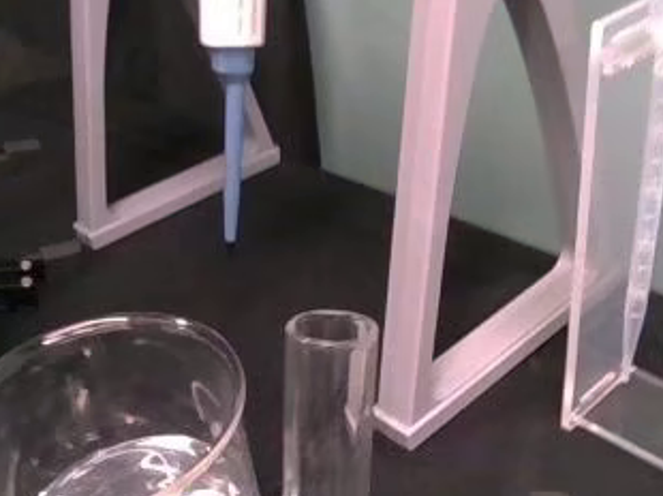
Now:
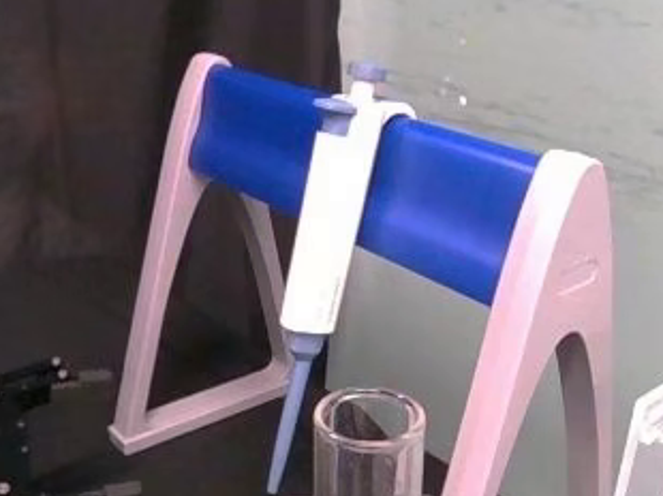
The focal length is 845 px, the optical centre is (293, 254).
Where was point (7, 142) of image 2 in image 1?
out of view
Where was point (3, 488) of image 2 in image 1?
out of view
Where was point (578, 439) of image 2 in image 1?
[552, 125]
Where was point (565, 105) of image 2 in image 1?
out of view
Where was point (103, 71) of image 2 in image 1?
out of view
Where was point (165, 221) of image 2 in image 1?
out of view
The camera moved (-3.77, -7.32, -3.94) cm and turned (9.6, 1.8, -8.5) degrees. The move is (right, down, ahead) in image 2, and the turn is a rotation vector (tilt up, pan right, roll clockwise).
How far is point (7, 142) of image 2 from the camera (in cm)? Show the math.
In image 1: out of view, so can't triangulate
Depth ≈ 82.2 cm
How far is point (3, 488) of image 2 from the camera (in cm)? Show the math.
In image 1: out of view, so can't triangulate
Depth ≈ 40.5 cm
